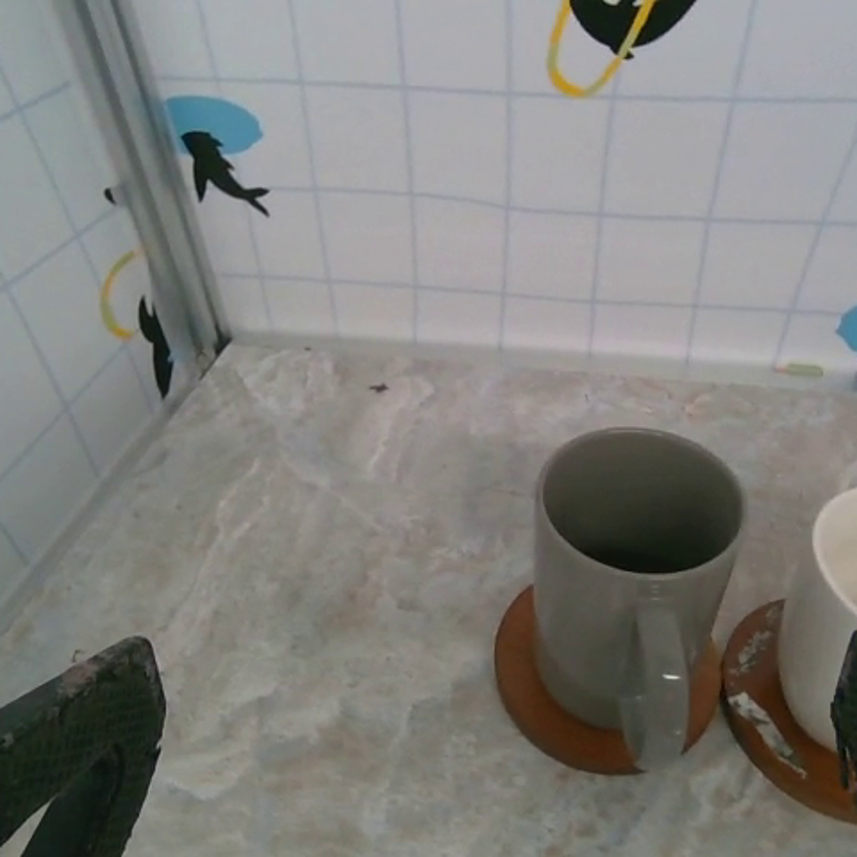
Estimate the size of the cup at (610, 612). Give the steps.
True size ≈ 13.1 cm
Opposite edges: (581, 718), (661, 433)
Size in pixels = √((661 - 581)² + (718 - 433)²) = 296 px
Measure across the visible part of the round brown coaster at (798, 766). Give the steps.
True size ≈ 8.6 cm
Opposite edges: (741, 622), (810, 808)
Size in pixels = √((810 - 741)² + (808 - 622)²) = 198 px
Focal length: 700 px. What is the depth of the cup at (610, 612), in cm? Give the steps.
Distance = focal length × true size / size in pixels = 700 × 13.1 / 296 = 31.0 cm
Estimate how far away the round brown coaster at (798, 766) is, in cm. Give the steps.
Distance = focal length × true size / size in pixels = 700 × 8.6 / 198 = 30.4 cm
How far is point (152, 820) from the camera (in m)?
0.301
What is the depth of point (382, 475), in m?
0.460
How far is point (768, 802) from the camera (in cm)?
30.0
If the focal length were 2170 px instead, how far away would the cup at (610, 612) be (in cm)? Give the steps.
Distance = focal length × true size / size in pixels = 2170 × 13.1 / 296 = 96.0 cm
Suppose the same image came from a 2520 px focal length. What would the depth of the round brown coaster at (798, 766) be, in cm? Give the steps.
Distance = focal length × true size / size in pixels = 2520 × 8.6 / 198 = 109.5 cm
